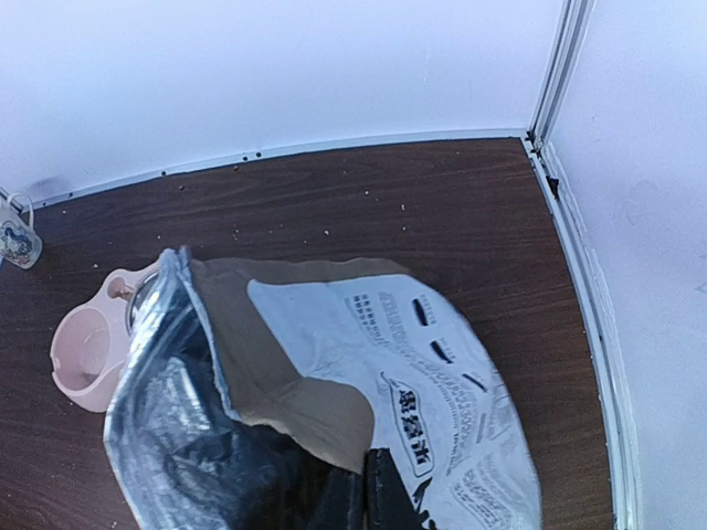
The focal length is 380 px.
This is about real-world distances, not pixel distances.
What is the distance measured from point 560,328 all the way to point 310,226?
36.3cm

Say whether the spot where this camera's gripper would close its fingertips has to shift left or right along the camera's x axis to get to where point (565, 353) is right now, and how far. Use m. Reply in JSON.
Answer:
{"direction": "right", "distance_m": 0.251}

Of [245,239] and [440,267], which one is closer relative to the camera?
[440,267]

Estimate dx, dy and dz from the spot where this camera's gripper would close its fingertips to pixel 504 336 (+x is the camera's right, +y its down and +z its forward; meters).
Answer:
(0.173, 0.034, 0.332)

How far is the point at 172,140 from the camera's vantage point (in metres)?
0.584

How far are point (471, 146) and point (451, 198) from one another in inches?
4.65

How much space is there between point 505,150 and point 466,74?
140mm

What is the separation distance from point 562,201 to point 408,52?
12.50 inches

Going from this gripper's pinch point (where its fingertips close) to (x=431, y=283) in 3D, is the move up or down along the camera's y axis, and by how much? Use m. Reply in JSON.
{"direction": "up", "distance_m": 0.029}

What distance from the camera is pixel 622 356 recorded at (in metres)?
0.404

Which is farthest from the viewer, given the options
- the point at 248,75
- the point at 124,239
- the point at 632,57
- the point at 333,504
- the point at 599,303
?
the point at 124,239

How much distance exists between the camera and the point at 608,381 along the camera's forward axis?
0.377 meters

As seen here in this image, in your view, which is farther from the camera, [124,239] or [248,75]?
[124,239]

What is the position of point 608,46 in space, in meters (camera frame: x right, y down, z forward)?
(0.325, -0.281, 0.357)

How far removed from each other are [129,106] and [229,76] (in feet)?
0.617

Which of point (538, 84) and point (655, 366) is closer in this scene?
point (655, 366)

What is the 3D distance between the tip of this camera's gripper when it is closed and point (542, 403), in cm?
37.4

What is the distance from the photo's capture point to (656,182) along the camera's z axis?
32.6cm

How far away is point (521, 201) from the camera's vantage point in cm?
51.3

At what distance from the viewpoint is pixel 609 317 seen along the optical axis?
16.08 inches

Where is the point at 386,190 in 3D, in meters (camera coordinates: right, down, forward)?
(0.040, -0.106, 0.544)

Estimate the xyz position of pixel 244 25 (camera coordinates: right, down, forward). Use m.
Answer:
(-0.154, -0.320, 0.422)

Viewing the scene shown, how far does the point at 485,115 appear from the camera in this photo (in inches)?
22.64

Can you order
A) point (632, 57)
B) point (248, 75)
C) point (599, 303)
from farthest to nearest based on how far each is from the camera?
point (248, 75), point (599, 303), point (632, 57)

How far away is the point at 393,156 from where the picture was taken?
1.892ft

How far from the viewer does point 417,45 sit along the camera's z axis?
1.529 feet

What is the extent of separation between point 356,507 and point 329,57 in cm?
53.9
